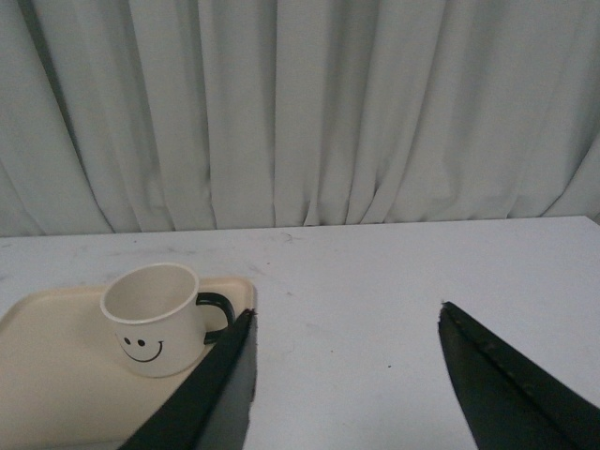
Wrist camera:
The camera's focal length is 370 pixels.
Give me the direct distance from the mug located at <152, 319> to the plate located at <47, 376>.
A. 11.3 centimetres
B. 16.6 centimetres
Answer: B. 16.6 centimetres
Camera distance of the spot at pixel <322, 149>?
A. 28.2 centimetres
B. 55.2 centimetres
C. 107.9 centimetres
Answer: B. 55.2 centimetres
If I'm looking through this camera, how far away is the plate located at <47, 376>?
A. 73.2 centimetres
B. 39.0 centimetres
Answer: B. 39.0 centimetres
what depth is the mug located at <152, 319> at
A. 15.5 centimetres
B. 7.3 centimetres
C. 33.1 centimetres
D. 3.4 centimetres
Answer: C. 33.1 centimetres
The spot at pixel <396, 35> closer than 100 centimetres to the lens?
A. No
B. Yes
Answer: B. Yes
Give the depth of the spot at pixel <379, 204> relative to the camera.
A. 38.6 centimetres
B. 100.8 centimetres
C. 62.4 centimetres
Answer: C. 62.4 centimetres
